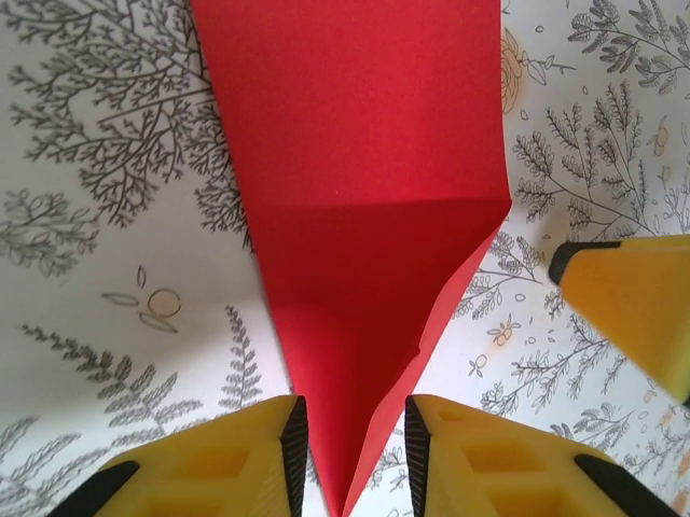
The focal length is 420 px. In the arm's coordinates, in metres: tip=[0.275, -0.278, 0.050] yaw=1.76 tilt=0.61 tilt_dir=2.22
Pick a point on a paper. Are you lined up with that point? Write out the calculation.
Paper: at (356, 215)
Where the gripper would land if it went straight down: (294, 359)
Offset right in the image ≈ 0.021 m
Offset up in the image ≈ 0.041 m
Image right, in the arm's axes = (cos(yaw), sin(yaw)) = (cos(1.76), sin(1.76)) = (-0.188, 0.982)
Image up, in the arm's axes = (-sin(yaw), cos(yaw)) = (-0.982, -0.188)
Move = offset right × image right + offset up × image up = 0.021 × (-0.188, 0.982) + 0.041 × (-0.982, -0.188) = (-0.044, 0.013) m
Goal = tip + move = (0.275, -0.278) + (-0.044, 0.013) = (0.231, -0.265) m
Distance to move = √((-0.044)² + 0.013²) = 0.046 m
Lined up (within 0.02 m)? 0.046 ≥ 0.02, so no
